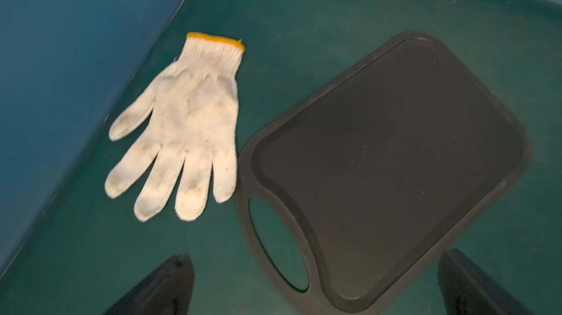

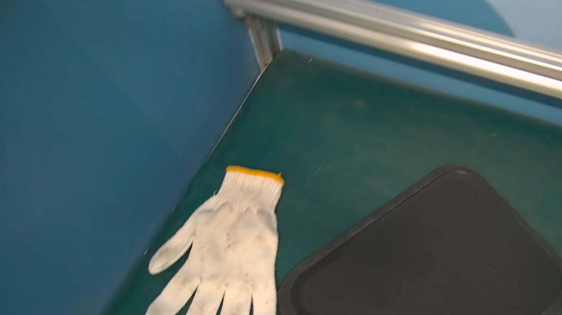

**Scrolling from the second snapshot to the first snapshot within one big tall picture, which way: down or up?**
down

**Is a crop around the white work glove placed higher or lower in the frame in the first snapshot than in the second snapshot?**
higher

